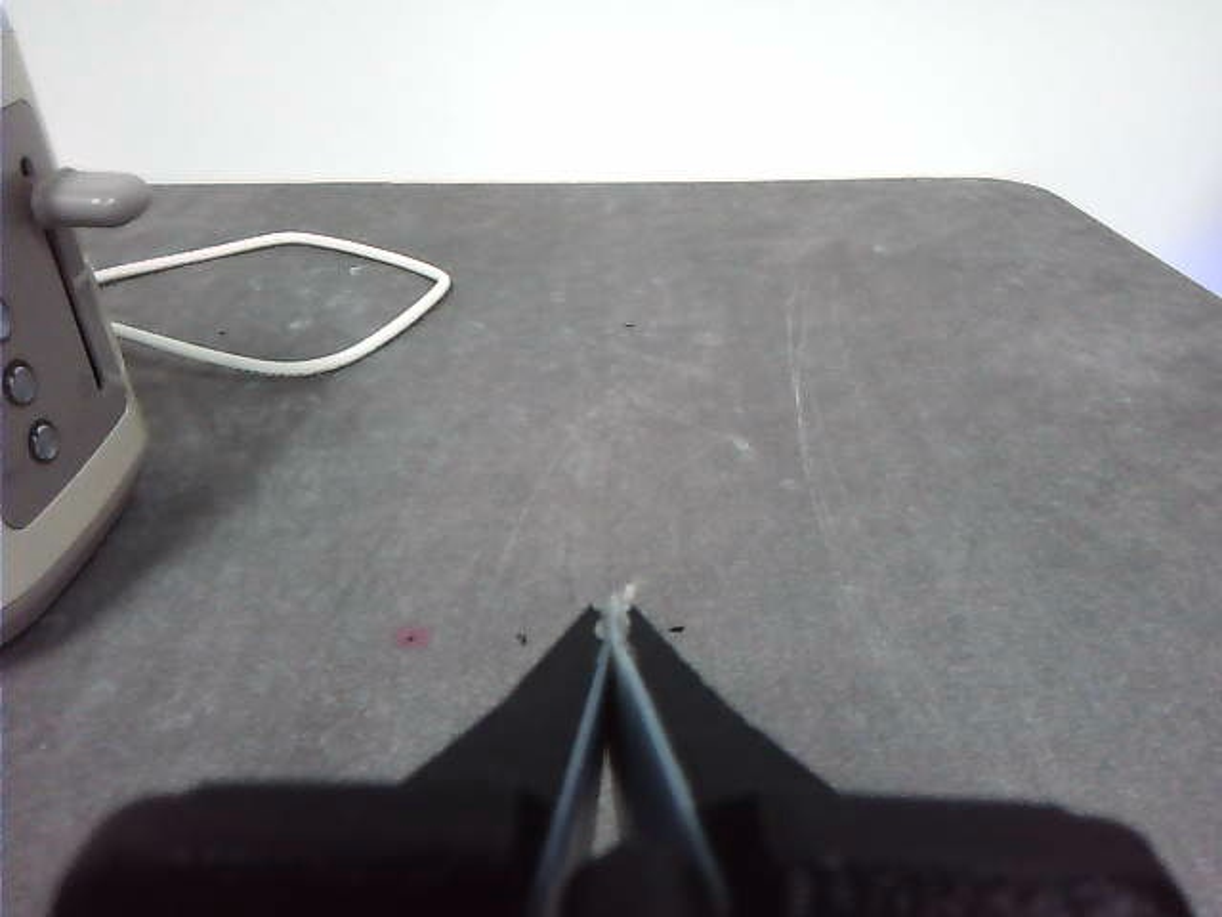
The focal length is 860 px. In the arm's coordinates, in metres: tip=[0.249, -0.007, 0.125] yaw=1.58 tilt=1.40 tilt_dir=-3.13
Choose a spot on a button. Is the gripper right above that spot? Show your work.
Button: at (44, 438)
Where the gripper would land: below the picture
Offset right in the picture ≈ -0.181 m
Offset up in the picture ≈ 0.131 m
Picture right, in the arm's axes = (cos(yaw), sin(yaw)) = (cos(1.58), sin(1.58)) = (-0.009, 1.000)
Picture up, in the arm's axes = (-sin(yaw), cos(yaw)) = (-1.000, -0.009)
Move = offset right × picture right + offset up × picture up = -0.181 × (-0.009, 1.000) + 0.131 × (-1.000, -0.009) = (-0.129, -0.182) m
Target = tip + move = (0.249, -0.007) + (-0.129, -0.182) = (0.120, -0.189) m
Distance to move = √((-0.129)² + (-0.182)²) = 0.223 m
Lined up (within 0.02 m)? 0.223 ≥ 0.02, so no
